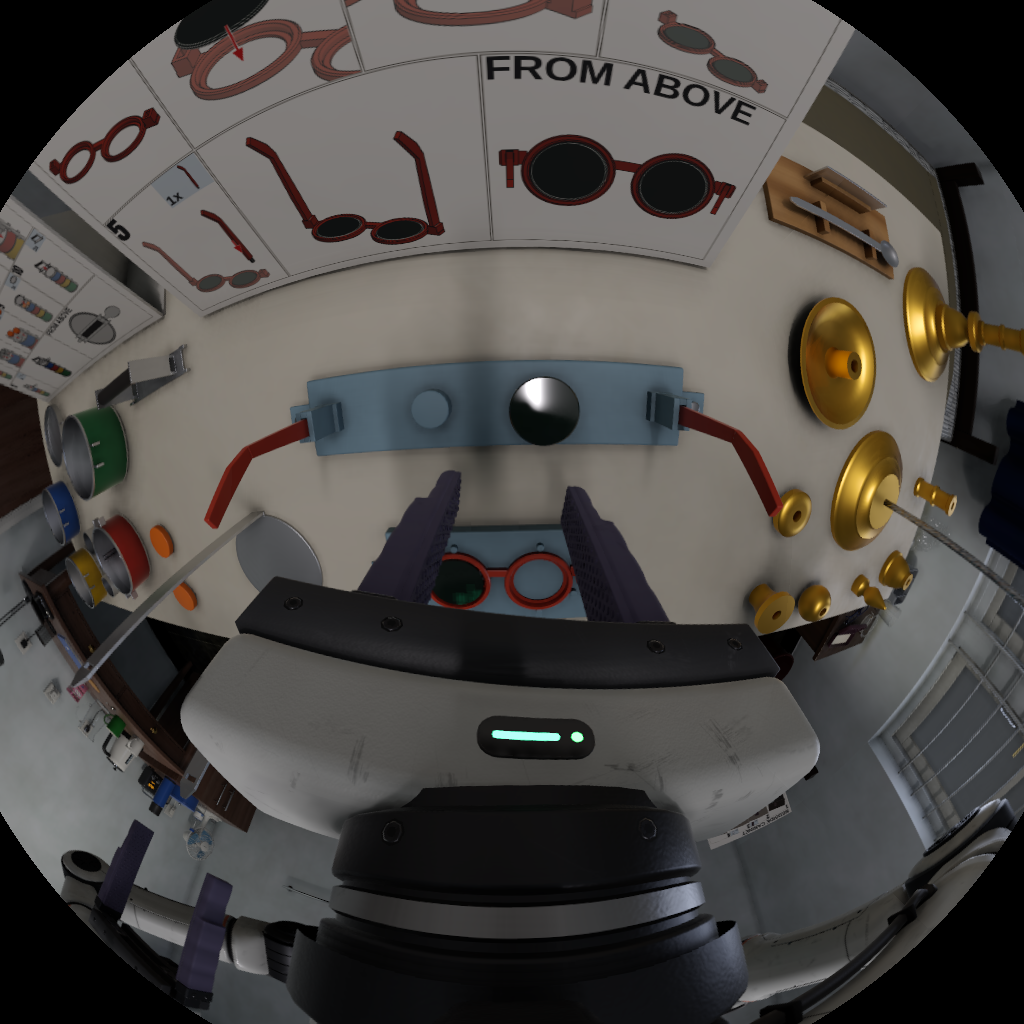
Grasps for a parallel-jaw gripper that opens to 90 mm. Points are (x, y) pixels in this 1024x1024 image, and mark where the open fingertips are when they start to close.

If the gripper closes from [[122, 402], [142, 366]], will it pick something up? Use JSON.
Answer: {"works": false, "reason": "too_narrow"}

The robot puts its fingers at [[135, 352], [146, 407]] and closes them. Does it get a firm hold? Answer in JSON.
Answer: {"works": true}

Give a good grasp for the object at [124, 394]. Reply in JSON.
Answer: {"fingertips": [[132, 354], [140, 410]]}

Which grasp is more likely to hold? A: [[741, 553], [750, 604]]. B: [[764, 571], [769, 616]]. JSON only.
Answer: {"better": "B", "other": "finger_hits_object"}

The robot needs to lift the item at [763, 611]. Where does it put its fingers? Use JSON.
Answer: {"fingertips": [[739, 620], [784, 575]]}

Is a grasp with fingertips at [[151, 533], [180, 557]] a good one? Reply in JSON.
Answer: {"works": true}

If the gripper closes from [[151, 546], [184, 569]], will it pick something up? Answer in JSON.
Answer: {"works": false, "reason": "slips"}

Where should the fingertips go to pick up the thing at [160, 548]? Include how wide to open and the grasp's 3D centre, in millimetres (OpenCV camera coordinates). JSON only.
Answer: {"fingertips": [[153, 517], [176, 561]], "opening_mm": 62, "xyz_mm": [-423, 34, 288]}

